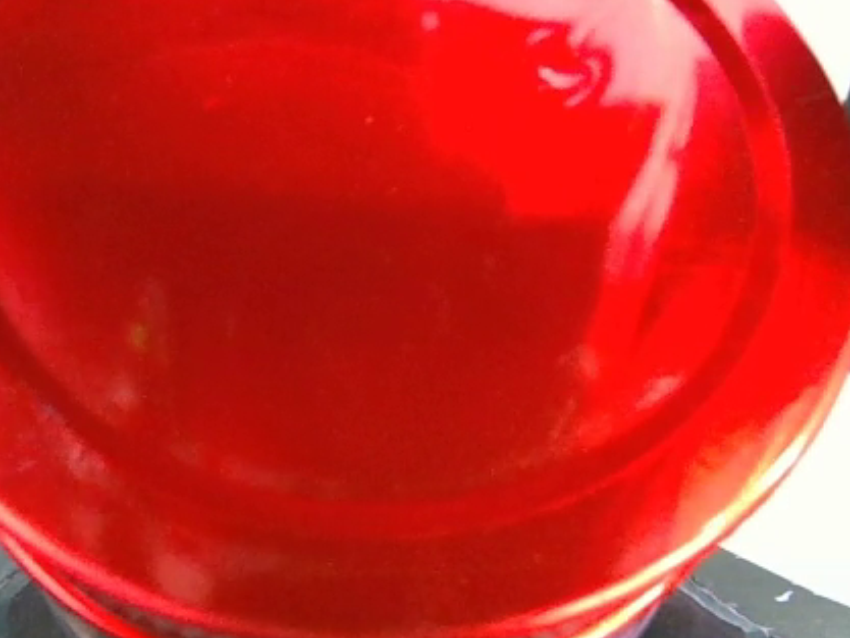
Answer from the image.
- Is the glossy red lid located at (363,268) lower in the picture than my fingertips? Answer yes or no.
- no
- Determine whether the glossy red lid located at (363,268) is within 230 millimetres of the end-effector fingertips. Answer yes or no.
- yes
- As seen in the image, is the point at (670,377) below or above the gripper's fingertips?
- above
